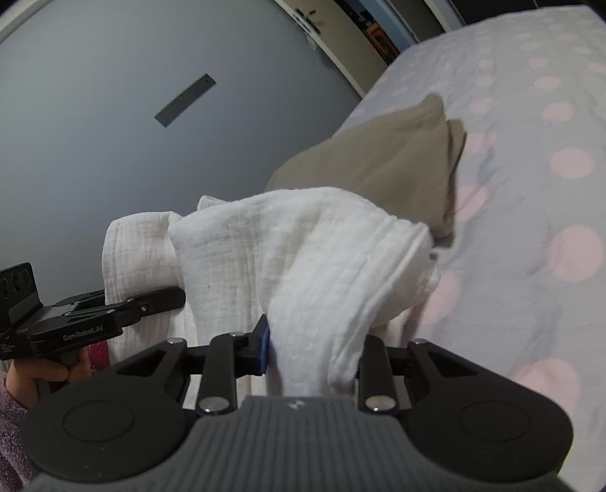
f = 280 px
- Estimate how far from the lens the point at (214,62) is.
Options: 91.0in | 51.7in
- 51.7in
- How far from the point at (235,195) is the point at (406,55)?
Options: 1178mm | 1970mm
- 1178mm
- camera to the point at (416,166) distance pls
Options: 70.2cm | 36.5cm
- 36.5cm
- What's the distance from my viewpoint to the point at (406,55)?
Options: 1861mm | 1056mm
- 1056mm
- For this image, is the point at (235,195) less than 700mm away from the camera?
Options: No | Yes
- No
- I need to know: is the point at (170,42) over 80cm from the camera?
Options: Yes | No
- Yes
